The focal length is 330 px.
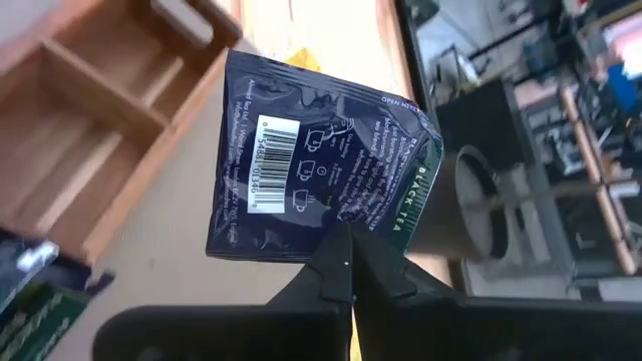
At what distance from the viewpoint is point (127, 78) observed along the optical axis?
0.21 meters

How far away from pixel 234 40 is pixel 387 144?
151mm

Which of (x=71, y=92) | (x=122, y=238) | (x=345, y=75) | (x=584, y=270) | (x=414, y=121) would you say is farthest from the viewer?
(x=584, y=270)

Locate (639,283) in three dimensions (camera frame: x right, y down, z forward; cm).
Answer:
(212.2, 66.6, 213.7)

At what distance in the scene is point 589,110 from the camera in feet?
8.30

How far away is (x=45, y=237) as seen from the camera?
164 mm

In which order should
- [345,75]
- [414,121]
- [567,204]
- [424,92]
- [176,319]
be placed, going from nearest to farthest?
1. [176,319]
2. [414,121]
3. [345,75]
4. [424,92]
5. [567,204]

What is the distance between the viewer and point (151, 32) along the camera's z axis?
222mm

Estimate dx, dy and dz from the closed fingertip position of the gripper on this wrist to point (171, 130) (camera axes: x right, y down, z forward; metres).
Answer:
(-0.091, -0.047, 0.068)

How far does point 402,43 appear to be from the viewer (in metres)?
0.55

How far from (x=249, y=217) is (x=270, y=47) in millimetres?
265

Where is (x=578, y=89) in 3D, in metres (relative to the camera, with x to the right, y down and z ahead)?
(2.002, -0.713, 2.480)

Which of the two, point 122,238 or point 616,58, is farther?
point 616,58

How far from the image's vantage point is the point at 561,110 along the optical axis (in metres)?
2.50

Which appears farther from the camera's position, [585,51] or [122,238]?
[585,51]

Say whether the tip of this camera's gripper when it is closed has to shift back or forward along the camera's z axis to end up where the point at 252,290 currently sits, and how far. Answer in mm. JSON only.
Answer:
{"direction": "forward", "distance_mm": 129}

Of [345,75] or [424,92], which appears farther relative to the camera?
[424,92]

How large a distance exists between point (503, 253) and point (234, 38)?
328mm

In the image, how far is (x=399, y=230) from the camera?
4.50 inches

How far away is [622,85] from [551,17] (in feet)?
3.05

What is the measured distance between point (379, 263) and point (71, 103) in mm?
193

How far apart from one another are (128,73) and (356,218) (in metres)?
0.19

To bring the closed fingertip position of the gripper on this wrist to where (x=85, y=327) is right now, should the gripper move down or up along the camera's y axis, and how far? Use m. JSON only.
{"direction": "down", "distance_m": 0.057}

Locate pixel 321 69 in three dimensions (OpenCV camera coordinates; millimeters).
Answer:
(4, -128, 370)

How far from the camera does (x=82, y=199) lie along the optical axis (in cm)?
17.9

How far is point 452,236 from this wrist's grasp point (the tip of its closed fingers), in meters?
0.23

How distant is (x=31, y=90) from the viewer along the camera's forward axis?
171 millimetres
